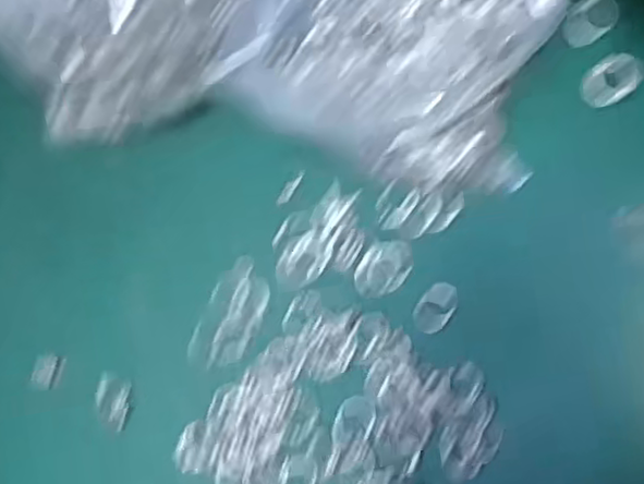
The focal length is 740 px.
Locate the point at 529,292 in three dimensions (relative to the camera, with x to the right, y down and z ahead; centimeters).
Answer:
(11.8, 2.9, 41.1)

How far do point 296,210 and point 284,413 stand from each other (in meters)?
0.118

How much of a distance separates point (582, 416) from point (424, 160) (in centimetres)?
16.8

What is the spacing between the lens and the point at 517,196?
411 millimetres

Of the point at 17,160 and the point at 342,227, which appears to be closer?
the point at 342,227

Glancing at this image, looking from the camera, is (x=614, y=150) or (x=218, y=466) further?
(x=218, y=466)

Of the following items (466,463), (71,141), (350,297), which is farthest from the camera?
(71,141)

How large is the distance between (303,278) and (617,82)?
0.206 m

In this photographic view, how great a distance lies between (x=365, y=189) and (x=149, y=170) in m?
0.139

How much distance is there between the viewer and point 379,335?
41.6cm

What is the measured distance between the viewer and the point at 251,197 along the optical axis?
45.7cm

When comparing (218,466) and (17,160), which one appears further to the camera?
(17,160)

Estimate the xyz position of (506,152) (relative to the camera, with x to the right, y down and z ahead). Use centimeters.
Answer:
(10.4, -5.0, 41.3)

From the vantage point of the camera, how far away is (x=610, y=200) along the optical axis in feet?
1.291

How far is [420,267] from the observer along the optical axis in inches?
16.52

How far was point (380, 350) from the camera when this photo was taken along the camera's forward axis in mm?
415

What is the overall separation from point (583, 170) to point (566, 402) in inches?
5.14

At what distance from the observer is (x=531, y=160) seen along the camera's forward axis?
40.9 centimetres

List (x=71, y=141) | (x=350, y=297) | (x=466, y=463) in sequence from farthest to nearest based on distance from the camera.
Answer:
(x=71, y=141) → (x=350, y=297) → (x=466, y=463)

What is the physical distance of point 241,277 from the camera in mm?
453

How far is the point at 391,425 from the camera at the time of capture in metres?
0.401

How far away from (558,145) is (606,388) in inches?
5.44

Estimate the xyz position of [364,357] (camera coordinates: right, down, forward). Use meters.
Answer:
(0.024, 0.065, 0.418)
